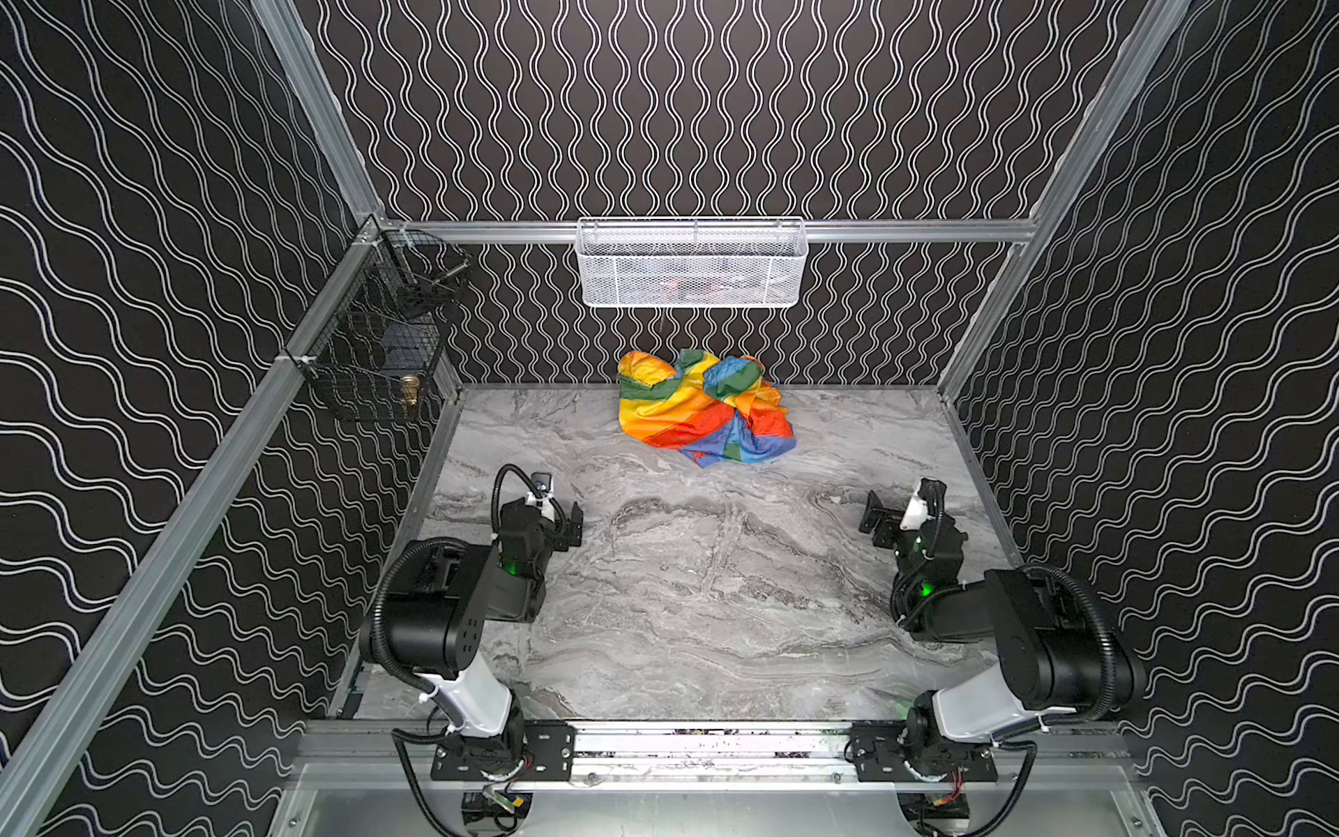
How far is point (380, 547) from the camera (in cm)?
98.4
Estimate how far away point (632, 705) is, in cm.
80.3
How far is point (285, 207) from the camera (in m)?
0.733
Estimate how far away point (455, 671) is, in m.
0.475
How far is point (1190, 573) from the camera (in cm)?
64.8
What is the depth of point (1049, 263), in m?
0.942
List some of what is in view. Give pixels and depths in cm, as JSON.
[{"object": "black wire basket", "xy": [370, 358], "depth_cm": 94.1}, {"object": "white wire mesh basket", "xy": [688, 265], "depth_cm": 61.6}, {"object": "small brass object", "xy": [410, 383], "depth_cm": 82.9}]
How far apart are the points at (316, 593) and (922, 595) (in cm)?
89.6
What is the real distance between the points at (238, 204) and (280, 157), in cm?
12.3
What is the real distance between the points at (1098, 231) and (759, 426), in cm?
62.7
